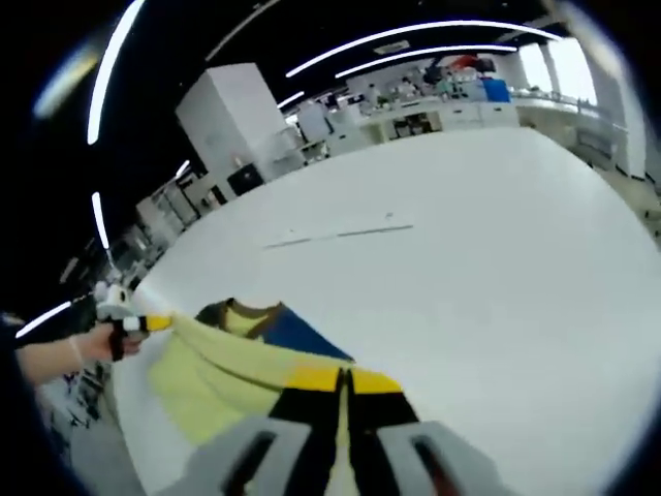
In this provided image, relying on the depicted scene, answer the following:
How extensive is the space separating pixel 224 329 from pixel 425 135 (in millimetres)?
851

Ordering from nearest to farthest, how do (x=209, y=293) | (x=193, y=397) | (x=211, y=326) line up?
(x=193, y=397) → (x=211, y=326) → (x=209, y=293)

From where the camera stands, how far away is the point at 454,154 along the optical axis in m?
0.432

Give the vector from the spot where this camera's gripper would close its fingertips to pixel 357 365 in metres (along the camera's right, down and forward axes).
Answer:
(0.003, 0.029, 0.045)

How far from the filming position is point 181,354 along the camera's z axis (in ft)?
0.864

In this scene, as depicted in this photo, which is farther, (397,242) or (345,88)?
(345,88)

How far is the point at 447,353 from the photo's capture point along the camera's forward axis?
0.147 metres

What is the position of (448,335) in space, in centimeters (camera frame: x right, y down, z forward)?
(8.9, 5.7, 15.8)

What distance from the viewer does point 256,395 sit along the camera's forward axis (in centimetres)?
15.9

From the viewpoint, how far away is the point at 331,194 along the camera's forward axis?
1.653 feet

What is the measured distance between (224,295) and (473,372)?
394 millimetres

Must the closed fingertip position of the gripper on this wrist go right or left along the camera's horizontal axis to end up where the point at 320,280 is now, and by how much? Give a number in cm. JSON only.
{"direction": "left", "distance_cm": 3.8}

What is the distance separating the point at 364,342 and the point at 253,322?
0.155 metres

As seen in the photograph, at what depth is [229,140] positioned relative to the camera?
216.2 centimetres

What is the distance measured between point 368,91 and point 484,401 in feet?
21.883

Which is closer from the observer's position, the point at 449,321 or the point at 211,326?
the point at 449,321

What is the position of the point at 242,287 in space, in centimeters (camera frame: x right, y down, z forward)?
(-17.3, 3.7, 35.1)

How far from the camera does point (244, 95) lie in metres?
2.019

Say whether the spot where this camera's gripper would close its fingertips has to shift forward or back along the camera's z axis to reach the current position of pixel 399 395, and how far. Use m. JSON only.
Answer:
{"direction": "back", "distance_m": 0.049}

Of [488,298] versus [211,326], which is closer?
[488,298]

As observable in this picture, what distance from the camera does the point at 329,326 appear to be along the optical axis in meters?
0.218

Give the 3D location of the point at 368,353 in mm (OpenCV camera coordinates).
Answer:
(23, 76, 177)

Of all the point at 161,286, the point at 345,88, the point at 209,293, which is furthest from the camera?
the point at 345,88

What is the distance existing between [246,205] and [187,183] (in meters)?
5.560

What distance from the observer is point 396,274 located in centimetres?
23.4

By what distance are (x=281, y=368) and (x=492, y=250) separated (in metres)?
0.238

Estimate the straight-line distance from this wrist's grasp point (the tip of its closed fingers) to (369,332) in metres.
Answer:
0.068
